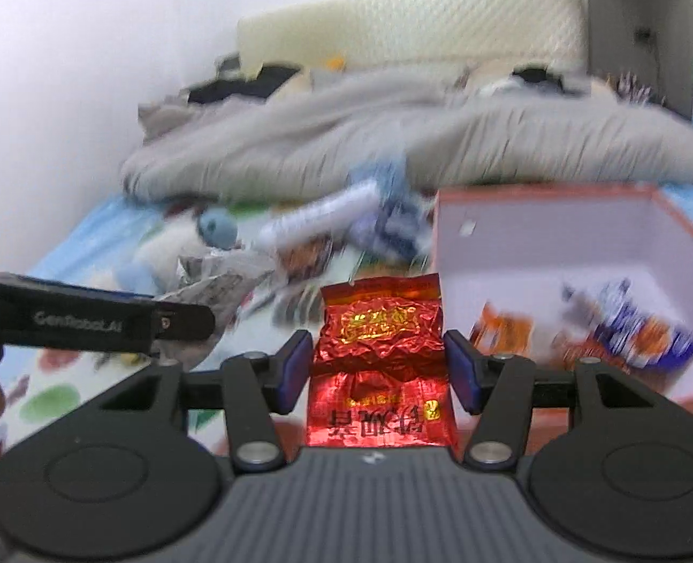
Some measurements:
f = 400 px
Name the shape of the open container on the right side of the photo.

Rectangular

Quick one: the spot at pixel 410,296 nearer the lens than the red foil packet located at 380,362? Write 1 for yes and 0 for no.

0

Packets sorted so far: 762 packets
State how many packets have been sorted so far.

762 packets

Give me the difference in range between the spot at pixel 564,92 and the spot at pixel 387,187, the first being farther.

0.550 m

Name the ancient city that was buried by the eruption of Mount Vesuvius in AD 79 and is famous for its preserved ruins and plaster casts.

Pompeii

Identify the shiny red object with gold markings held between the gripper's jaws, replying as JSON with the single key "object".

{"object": "foil packet"}

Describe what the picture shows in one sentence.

A black gripper holds a shiny red packet in front of a bed scattered with assorted items, with an open box holding a few more packets on the right.

